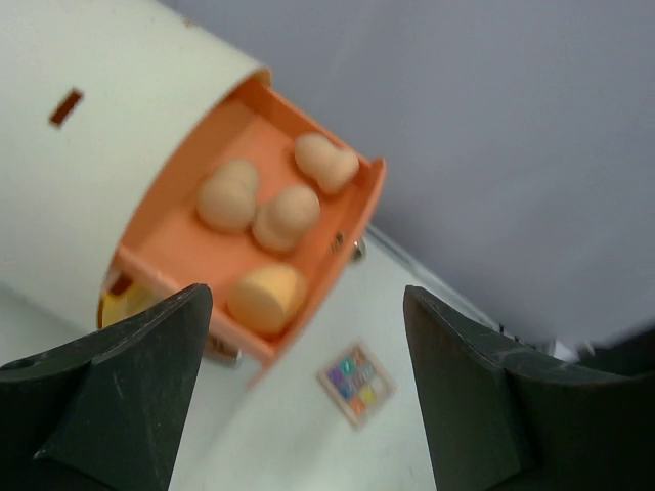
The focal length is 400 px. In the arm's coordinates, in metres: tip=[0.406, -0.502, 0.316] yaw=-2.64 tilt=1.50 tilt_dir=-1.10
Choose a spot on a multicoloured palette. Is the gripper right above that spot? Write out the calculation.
Multicoloured palette: pixel (355, 381)
Where the gripper would land: (189, 431)
Gap right in the picture ≈ 0.170 m
Gap up in the picture ≈ 0.066 m
Picture right, in the arm's axes = (cos(yaw), sin(yaw)) = (cos(-2.64), sin(-2.64)) = (-0.877, -0.481)
Picture up, in the arm's axes = (-sin(yaw), cos(yaw)) = (0.481, -0.877)
Move = gap right * picture right + gap up * picture up = 0.170 * (-0.877, -0.481) + 0.066 * (0.481, -0.877) = (-0.117, -0.140) m
New position = tip + move = (0.406, -0.502) + (-0.117, -0.140) = (0.289, -0.642) m
Distance to move = sqrt((-0.117)^2 + (-0.140)^2) = 0.182 m
Lined up (within 0.02 m)? 0.182 >= 0.02, so no
